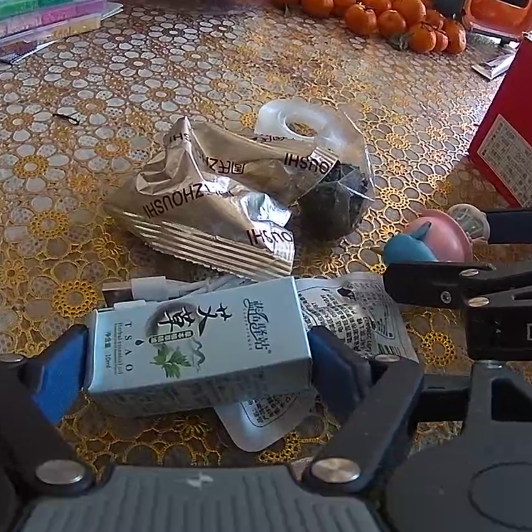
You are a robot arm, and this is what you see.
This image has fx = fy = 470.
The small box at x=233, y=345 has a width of 3.6 centimetres.
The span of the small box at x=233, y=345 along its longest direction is 6.5 centimetres.
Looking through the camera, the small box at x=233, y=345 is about 13.2 centimetres away.
